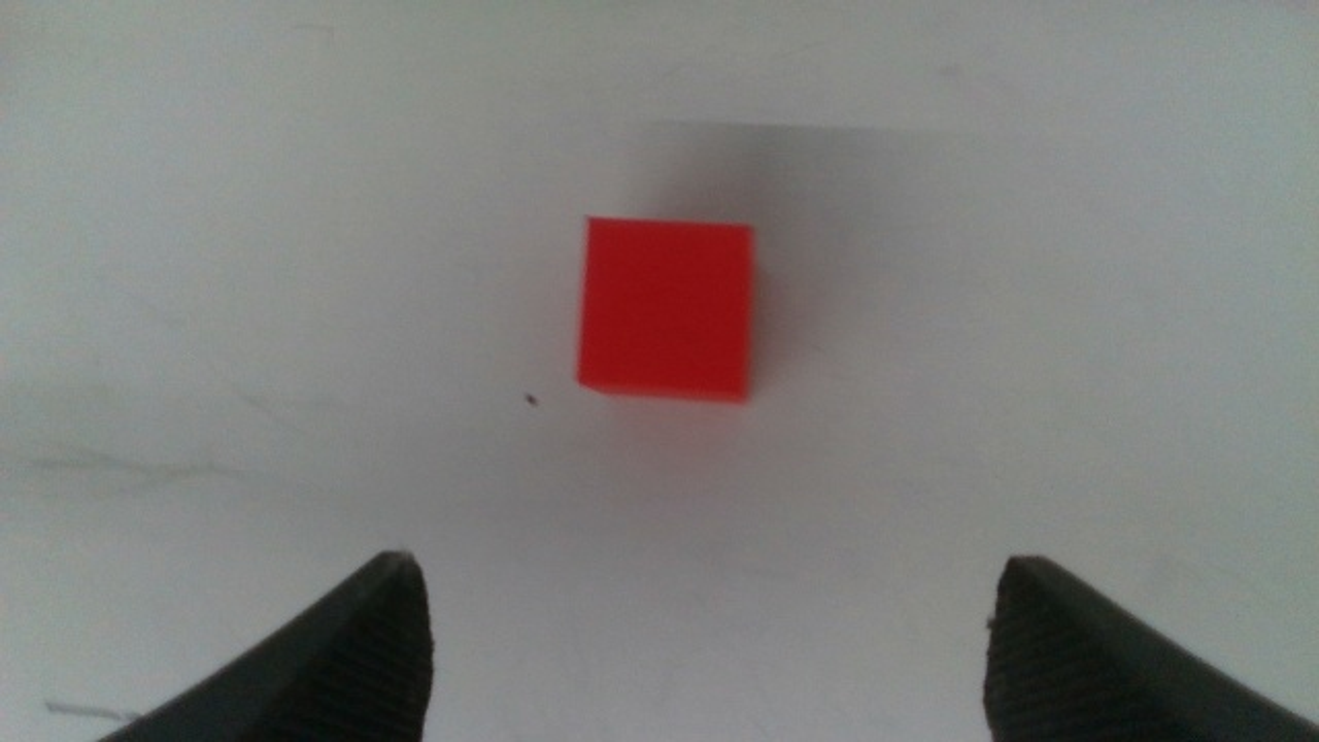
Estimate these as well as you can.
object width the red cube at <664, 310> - 51 millimetres
